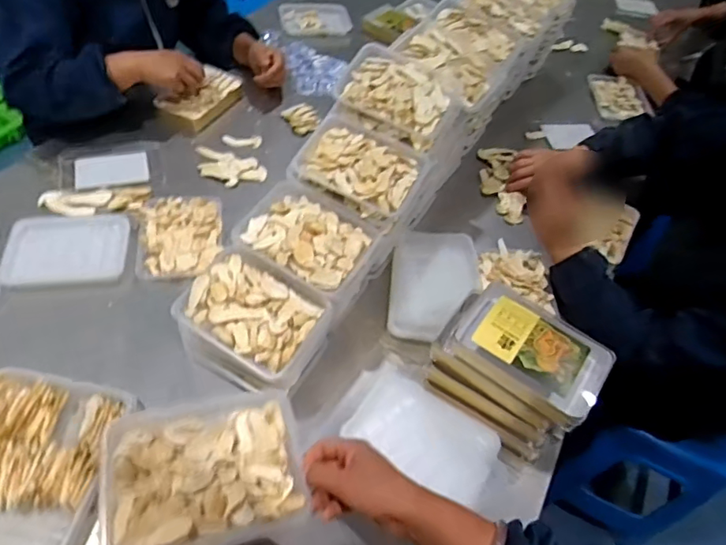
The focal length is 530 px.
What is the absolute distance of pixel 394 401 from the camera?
2.386ft

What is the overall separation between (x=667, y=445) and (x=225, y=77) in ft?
4.162

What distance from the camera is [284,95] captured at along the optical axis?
1.253 m

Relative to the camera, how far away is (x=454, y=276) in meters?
0.904

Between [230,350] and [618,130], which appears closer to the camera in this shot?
[230,350]

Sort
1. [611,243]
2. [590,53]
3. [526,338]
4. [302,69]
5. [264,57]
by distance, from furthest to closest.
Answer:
[590,53] → [302,69] → [264,57] → [611,243] → [526,338]

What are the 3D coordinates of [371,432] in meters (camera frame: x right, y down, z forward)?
(0.011, 0.210, 0.698)

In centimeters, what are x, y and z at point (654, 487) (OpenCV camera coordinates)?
(81.1, 59.8, 147.6)

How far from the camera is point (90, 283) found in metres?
0.865

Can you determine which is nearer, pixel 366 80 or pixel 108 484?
pixel 108 484

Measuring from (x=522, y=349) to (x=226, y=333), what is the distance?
380mm

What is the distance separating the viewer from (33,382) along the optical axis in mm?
727

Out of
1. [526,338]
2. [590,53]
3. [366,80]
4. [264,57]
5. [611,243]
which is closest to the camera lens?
[526,338]

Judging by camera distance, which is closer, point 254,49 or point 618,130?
point 618,130

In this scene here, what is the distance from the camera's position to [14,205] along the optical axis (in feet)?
3.078

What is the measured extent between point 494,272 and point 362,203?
0.296 m

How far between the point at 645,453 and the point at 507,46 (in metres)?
0.924

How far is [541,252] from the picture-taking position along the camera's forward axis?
983mm

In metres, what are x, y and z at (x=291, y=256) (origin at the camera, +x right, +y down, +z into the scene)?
(-0.100, -0.023, 0.741)

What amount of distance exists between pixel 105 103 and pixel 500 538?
1.020 meters

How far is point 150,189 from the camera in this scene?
100.4cm

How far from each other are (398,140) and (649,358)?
54.4 centimetres

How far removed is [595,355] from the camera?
68.2 centimetres
